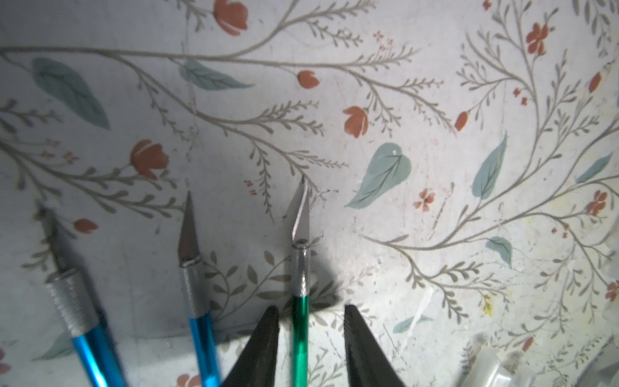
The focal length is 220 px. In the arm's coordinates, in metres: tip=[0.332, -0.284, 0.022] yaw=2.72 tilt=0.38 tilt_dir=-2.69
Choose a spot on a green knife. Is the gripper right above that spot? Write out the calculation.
Green knife: pixel (299, 334)
Where the gripper would land: (308, 314)
Gap right in the picture ≈ -0.005 m
Gap up in the picture ≈ -0.009 m
Picture right, in the arm's axes = (cos(yaw), sin(yaw)) = (cos(2.72), sin(2.72)) = (-0.912, 0.409)
Picture up, in the arm's axes = (-sin(yaw), cos(yaw)) = (-0.409, -0.912)
Move = gap right × picture right + gap up × picture up = -0.005 × (-0.912, 0.409) + (-0.009) × (-0.409, -0.912) = (0.008, 0.006) m
Target = tip + move = (0.332, -0.284) + (0.008, 0.006) = (0.340, -0.278) m
Length of the move = √(0.008² + 0.006²) = 0.010 m
Lined up (within 0.02 m)? 0.010 < 0.02, so yes
